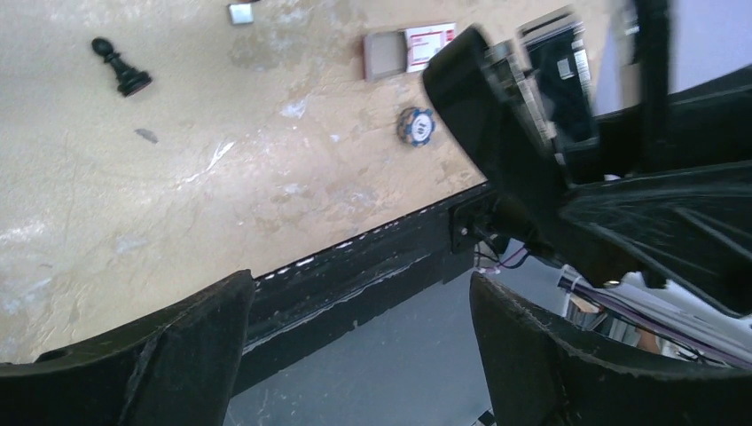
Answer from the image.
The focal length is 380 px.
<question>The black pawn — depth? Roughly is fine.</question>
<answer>23 cm</answer>
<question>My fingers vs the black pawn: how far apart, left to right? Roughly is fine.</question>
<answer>left 14 cm</answer>
